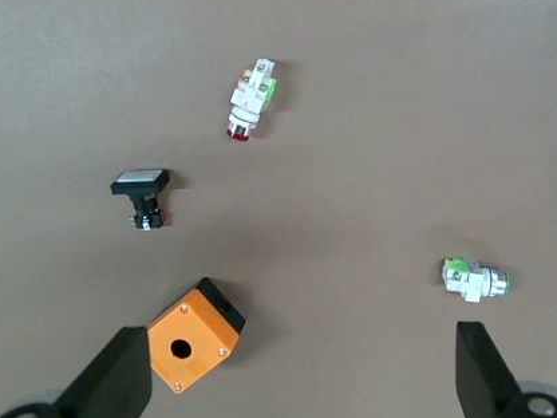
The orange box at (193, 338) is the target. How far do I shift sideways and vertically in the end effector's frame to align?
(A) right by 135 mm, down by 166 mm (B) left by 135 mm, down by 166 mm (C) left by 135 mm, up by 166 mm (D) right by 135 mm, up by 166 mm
B

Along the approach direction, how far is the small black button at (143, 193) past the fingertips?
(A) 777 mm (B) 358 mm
B

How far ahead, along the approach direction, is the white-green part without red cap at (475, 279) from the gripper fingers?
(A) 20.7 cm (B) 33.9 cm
B

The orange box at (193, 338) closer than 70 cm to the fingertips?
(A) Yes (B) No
A

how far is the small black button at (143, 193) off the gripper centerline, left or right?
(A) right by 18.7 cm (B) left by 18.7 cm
B

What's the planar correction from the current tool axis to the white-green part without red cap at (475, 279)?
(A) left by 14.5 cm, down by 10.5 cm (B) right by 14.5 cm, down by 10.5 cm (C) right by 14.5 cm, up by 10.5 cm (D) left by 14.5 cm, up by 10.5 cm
B

